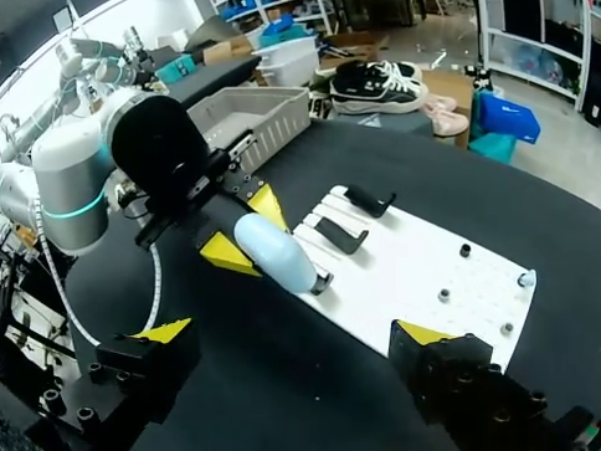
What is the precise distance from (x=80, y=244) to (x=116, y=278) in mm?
167

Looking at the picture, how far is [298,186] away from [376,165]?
12.7 centimetres

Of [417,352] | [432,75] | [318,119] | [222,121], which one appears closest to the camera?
[417,352]

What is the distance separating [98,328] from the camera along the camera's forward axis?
339 mm

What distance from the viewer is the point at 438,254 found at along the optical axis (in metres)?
0.26

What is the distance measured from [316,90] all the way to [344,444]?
91.0 cm

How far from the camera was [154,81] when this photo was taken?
1284 mm

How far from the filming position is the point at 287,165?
454 mm

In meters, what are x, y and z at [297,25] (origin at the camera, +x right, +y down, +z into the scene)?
(-0.019, -2.036, 2.100)

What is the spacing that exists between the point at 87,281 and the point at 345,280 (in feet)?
1.79

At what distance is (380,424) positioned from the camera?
0.589 feet

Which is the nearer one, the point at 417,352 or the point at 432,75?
the point at 417,352

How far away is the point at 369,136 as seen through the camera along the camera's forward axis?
17.56 inches

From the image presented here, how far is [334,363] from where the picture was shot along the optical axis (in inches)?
9.12

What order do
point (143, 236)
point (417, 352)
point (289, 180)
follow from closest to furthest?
point (417, 352)
point (143, 236)
point (289, 180)

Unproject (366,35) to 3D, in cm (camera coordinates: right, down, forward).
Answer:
(68.1, -191.9, 207.8)

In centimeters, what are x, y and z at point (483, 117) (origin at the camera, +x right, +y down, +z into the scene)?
(87.7, -51.7, 95.1)

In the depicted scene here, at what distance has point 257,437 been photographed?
198 millimetres

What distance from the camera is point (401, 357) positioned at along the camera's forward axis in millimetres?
88

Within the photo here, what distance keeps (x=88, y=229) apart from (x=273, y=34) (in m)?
2.61

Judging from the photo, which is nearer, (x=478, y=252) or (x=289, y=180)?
(x=478, y=252)

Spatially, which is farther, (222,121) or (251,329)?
(222,121)

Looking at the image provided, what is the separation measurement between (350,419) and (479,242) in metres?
0.24
